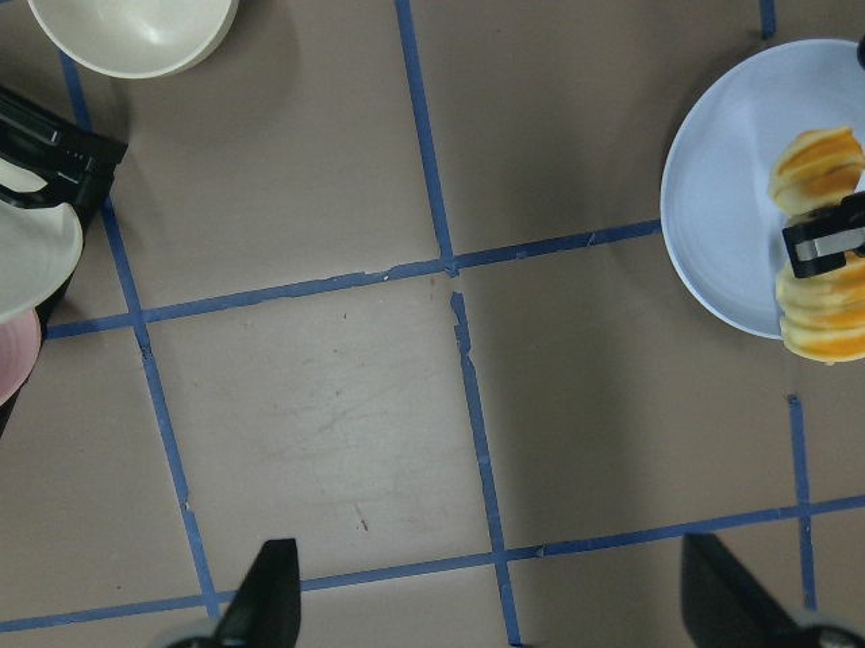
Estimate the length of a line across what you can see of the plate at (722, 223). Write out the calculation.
Real size: about 18.0 cm
Edge pixels: (700, 300), (811, 40)
Size in pixels = sqrt((811 - 700)^2 + (300 - 40)^2) = 283 px
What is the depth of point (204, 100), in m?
0.446
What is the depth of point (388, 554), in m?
0.508
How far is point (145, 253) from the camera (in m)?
0.467
